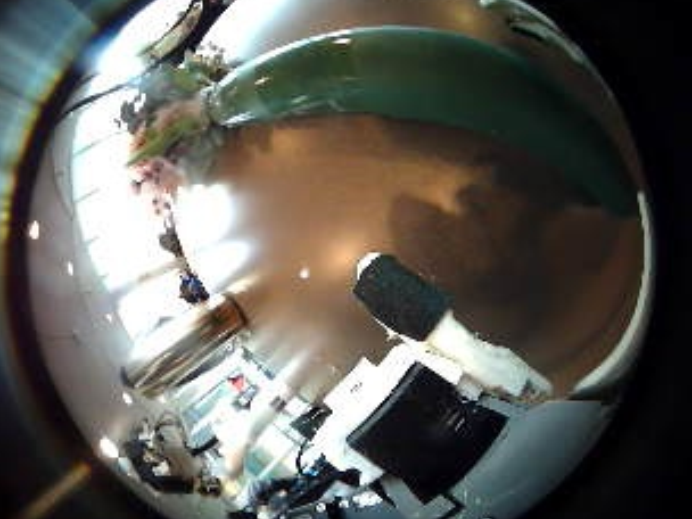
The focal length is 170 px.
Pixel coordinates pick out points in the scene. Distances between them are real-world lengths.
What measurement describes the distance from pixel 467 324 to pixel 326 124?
0.141m

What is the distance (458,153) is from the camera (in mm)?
57

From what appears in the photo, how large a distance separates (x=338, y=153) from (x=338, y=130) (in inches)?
0.50

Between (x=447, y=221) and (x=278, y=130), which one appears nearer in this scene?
(x=447, y=221)

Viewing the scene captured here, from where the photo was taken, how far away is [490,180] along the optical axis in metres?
0.055

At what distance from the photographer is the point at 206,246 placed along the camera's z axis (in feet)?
0.935

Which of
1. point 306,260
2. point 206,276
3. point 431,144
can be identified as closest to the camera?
point 431,144

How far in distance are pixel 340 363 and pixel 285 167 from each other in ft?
0.664

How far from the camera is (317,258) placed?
0.417 ft

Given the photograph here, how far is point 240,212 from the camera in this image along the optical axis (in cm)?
16.0

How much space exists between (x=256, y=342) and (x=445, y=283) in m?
0.440

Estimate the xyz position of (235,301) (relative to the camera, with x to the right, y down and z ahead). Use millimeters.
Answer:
(-225, 88, 309)

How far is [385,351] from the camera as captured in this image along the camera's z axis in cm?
13.3

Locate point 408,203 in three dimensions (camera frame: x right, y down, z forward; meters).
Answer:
(0.030, -0.027, 0.078)

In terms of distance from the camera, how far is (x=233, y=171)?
139mm

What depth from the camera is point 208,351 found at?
0.839ft

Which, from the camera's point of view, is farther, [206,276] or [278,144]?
[206,276]

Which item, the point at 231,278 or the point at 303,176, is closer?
the point at 303,176

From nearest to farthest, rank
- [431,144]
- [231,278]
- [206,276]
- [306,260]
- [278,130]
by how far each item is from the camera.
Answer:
[431,144] → [278,130] → [306,260] → [231,278] → [206,276]

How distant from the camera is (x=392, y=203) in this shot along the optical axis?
0.083 m

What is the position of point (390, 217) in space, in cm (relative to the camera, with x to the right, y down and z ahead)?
(2.3, -2.2, 8.6)

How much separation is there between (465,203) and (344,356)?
174mm

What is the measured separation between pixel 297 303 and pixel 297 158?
13.5 cm
